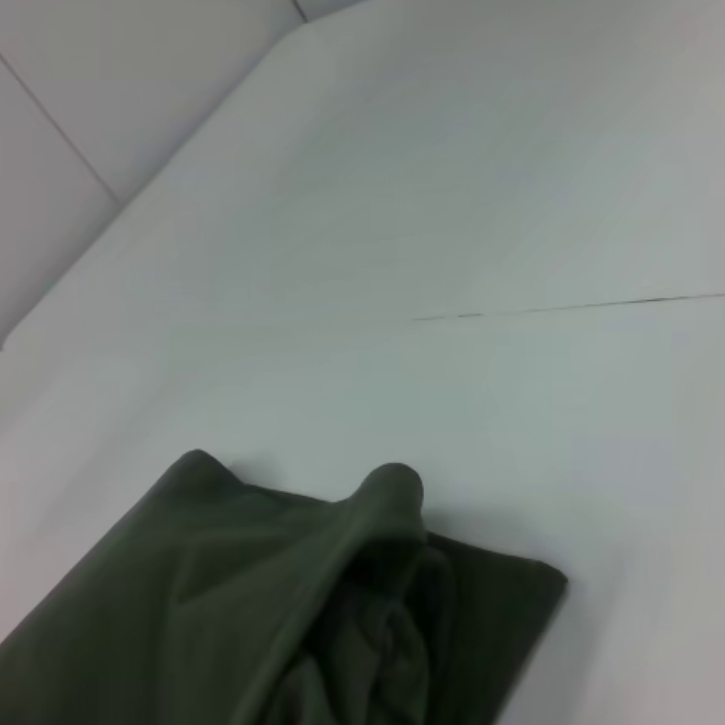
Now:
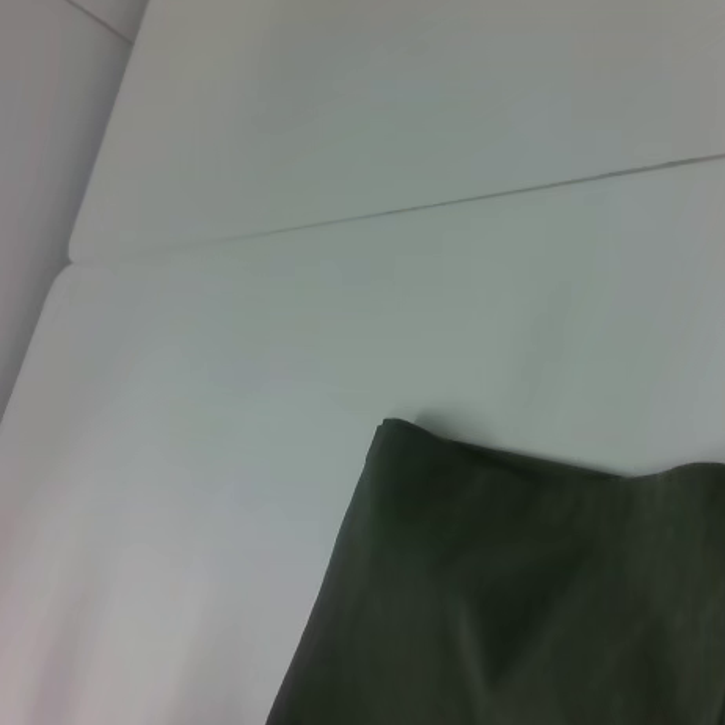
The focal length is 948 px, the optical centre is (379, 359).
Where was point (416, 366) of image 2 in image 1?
[236, 429]
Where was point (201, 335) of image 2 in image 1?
[81, 403]
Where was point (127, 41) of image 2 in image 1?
[122, 203]
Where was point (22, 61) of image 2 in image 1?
[28, 186]
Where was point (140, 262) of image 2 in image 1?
[57, 350]
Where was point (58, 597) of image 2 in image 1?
out of view
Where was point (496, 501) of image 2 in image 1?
[249, 512]
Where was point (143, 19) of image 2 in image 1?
[141, 189]
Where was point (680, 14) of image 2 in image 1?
[501, 222]
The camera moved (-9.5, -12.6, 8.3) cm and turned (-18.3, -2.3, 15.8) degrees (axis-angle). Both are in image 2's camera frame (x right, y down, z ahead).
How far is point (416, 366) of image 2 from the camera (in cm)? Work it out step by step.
Match in image 1: (236, 429)
Lens distortion: small
Without the rotation = (236, 429) rotated by (18.3, 2.3, -15.8) degrees = (254, 158)
Parallax in y = 158 - 366 = -208 px
Pixels from centre = 158 - 359 = -201 px
Depth = (focal length · move down - pixels from centre · move ahead) / parallax = (948 · (-12.6) - (-201) · 8.3) / (-208) = (-11944.8 - (-1668.3)) / (-208) = -10276.5 / (-208) = 49.4 cm
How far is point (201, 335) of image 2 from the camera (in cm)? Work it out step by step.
Match in image 1: (81, 403)
Lens distortion: small
Without the rotation = (81, 403) rotated by (18.3, 2.3, -15.8) degrees = (97, 176)
Parallax in y = 176 - 335 = -159 px
Pixels from centre = 176 - 359 = -183 px
Depth = (focal length · move down - pixels from centre · move ahead) / parallax = (948 · (-12.6) - (-183) · 8.3) / (-159) = (-11944.8 - (-1518.9)) / (-159) = -10425.9 / (-159) = 65.6 cm
